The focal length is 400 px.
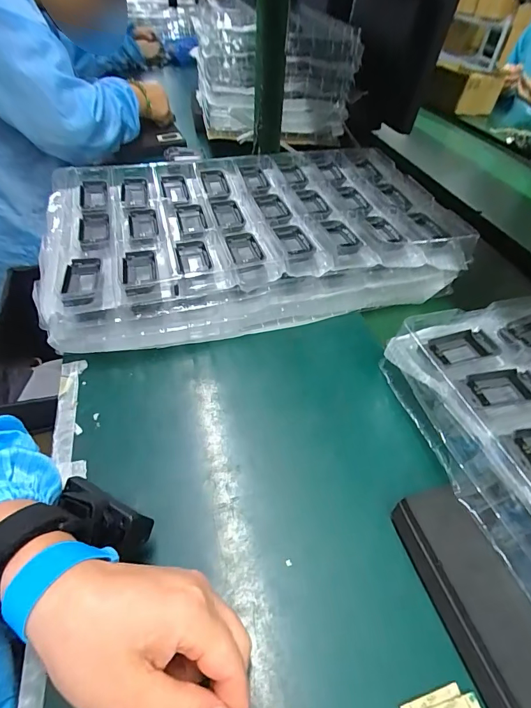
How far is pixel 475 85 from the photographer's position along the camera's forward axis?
89.2cm

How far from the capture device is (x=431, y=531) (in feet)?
0.94

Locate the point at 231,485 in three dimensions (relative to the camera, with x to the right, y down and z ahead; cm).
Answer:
(-2.9, 11.4, 34.2)

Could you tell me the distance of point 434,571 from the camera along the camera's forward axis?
27.4 cm

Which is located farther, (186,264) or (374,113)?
(374,113)

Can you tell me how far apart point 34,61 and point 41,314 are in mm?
388

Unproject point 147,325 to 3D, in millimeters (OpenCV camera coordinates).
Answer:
(-125, -30, 419)

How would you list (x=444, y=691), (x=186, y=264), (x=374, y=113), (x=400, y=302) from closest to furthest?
(x=444, y=691)
(x=186, y=264)
(x=400, y=302)
(x=374, y=113)

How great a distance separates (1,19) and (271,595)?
26.95 inches

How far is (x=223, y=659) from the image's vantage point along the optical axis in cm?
19.7

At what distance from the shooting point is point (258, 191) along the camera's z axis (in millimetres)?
536

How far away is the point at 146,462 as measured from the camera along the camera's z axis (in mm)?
352

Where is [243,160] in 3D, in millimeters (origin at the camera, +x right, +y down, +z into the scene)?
(-31, -274, 561)

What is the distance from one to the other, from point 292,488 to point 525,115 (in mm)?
1227

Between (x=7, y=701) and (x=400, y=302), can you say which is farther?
(x=400, y=302)

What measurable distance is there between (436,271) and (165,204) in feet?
1.13

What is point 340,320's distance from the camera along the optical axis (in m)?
0.49

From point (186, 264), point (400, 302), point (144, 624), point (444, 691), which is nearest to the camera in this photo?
point (144, 624)

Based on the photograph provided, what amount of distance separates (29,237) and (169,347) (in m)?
0.51

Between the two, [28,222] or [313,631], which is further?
[28,222]

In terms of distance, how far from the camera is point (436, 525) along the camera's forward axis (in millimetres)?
286

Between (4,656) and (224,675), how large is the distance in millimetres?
183

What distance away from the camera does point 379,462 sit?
0.36m
